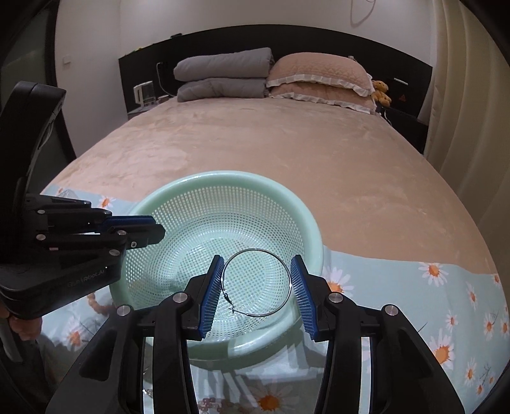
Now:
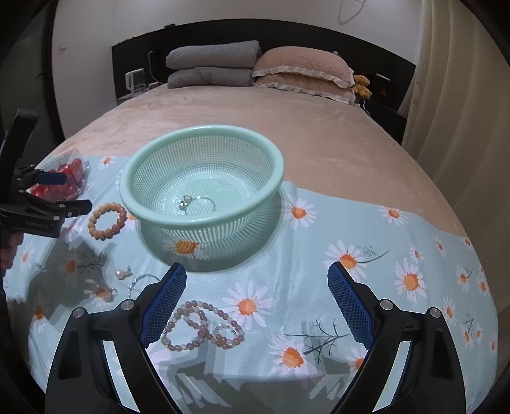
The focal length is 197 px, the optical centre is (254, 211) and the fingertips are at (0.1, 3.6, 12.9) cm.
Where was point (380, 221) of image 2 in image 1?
[420, 284]
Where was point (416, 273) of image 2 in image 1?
[448, 345]
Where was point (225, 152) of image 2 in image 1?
[241, 205]
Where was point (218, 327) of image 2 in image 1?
out of view
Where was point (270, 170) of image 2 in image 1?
[302, 241]
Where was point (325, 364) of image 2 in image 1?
out of view
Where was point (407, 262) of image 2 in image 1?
[442, 334]
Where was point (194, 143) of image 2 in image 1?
[205, 194]
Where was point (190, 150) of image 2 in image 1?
[200, 202]
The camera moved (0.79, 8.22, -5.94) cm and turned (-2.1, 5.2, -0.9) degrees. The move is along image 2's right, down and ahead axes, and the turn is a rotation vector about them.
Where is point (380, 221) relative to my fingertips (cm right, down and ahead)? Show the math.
Match in image 1: (420, 284)
Lens distortion: too large to triangulate
Estimated depth ≈ 26.7 cm
Right of the camera ≈ 20.0 cm
Down from the camera ≈ 1.5 cm
From the fingertips = (right, down, depth) - fingertips = (20.0, 1.5, 26.7) - (0.1, 3.6, 12.9) = (19.9, -2.1, 13.8) cm
Between the fingers? no
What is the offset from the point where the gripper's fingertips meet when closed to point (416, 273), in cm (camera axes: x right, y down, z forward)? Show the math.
Match in image 1: (448, 345)
Lens distortion: too large to triangulate
Estimated depth ≈ 19.3 cm
Right of the camera ≈ 22.4 cm
Down from the camera ≈ 8.6 cm
From the fingertips = (right, down, depth) - fingertips = (22.4, 8.6, 19.3) - (0.1, 3.6, 12.9) = (22.3, 5.0, 6.4) cm
Between the fingers? no
